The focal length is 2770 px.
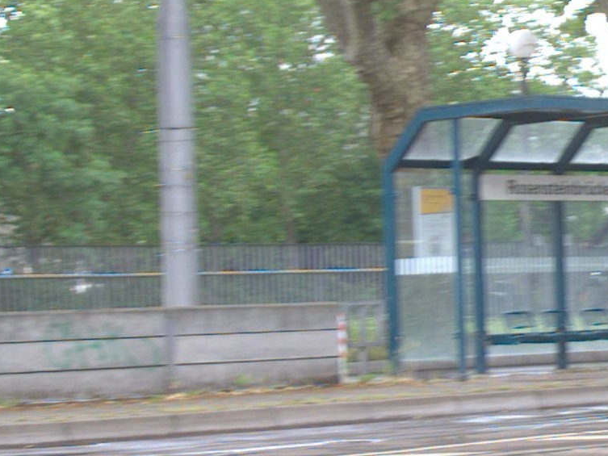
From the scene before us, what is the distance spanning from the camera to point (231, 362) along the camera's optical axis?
24.6 m

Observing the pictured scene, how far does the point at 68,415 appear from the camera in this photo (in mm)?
19686

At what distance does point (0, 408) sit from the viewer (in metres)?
21.4

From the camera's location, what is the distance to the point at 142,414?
2010 centimetres

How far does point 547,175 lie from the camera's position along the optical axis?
27.4 meters

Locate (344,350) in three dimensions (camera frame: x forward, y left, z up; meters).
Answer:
(25.53, -0.37, -1.12)

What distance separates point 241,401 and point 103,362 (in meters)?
2.68

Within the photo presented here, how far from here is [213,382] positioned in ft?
80.2

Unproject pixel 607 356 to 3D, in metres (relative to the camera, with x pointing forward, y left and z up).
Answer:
(27.75, -3.06, -1.28)

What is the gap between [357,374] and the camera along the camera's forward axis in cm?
2566

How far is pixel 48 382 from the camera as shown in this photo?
23220 mm

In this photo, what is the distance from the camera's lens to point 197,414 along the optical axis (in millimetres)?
20497

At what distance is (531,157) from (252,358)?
418 centimetres

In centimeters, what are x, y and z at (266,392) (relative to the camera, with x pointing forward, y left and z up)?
(2302, 32, -136)
